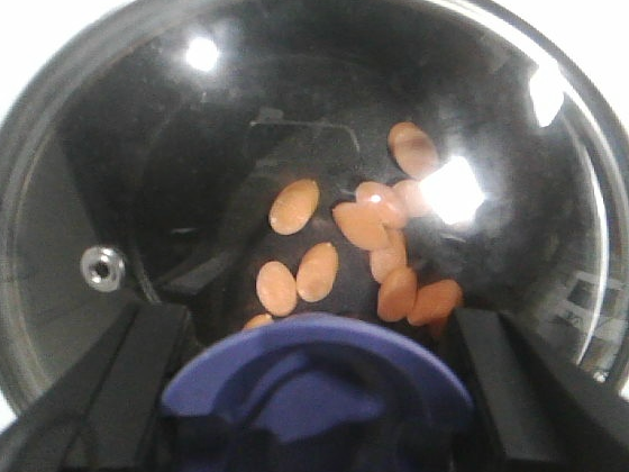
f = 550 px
Operator: Please report the distance between the lens and the spot at pixel (55,332). Measure in centimetres. Leave out the unit.
Robot: 23.2
Operator: Where along the depth axis is the spot at pixel (464,372), counting from the camera (centimetres)? Leave out the unit.
Robot: 9.9
Operator: What distance is the spot at pixel (401,62) from the camera at (centimetres)? Leave out the unit.
Robot: 22.5
Operator: camera-to-spot at pixel (164,205) minus camera-to-spot at pixel (88,461) (centimetres)? Leave out the unit.
Robot: 15.9
Operator: Relative to the camera, is the spot at pixel (480,65) nearer than the spot at pixel (379,337)? Return a boolean.
Robot: False
Operator: What is the true 3D distance from the spot at pixel (55,332) to the spot at pixel (480,65) (centimetres)? Leave out the unit.
Robot: 20.7
